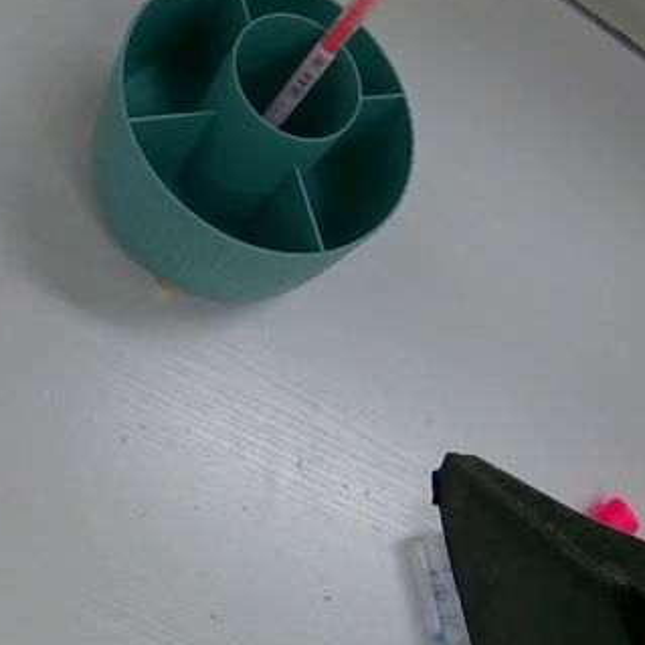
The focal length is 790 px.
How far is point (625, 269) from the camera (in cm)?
55.3
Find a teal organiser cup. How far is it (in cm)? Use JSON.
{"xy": [237, 207], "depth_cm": 40.1}
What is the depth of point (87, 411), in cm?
39.8
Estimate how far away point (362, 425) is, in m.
0.451
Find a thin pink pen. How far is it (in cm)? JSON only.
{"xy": [354, 15], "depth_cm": 34.1}
